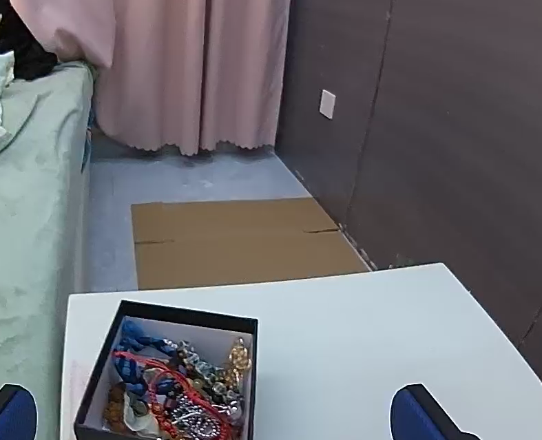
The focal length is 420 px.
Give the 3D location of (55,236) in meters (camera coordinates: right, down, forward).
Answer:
(-0.259, 0.016, 0.466)

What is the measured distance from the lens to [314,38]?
1.49 m

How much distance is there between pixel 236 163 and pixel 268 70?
0.42m

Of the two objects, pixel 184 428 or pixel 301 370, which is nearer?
pixel 184 428

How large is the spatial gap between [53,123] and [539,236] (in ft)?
3.27

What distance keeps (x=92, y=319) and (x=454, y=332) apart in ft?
1.17

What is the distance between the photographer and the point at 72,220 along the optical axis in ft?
1.92

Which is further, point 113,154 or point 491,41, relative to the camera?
point 113,154

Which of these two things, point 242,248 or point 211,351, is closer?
point 211,351

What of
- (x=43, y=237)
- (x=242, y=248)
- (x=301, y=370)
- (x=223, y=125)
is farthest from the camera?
(x=223, y=125)

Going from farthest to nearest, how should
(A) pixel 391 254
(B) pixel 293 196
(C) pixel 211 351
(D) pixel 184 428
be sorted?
(B) pixel 293 196, (A) pixel 391 254, (C) pixel 211 351, (D) pixel 184 428

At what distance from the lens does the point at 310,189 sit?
1.62 m

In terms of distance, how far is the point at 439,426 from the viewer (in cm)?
8.1

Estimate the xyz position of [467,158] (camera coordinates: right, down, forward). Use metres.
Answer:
(0.443, -0.145, 0.873)

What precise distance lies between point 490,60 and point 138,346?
866mm

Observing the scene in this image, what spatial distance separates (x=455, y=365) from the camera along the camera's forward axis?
36.1 centimetres

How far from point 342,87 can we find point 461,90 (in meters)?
0.54

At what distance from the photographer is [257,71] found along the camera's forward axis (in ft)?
5.32

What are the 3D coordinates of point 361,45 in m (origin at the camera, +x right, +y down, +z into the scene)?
(0.293, -0.542, 1.219)

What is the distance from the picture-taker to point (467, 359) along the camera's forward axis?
36.9cm

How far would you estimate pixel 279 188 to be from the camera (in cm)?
164.1

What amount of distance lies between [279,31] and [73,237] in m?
1.34

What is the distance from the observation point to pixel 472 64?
0.82 meters
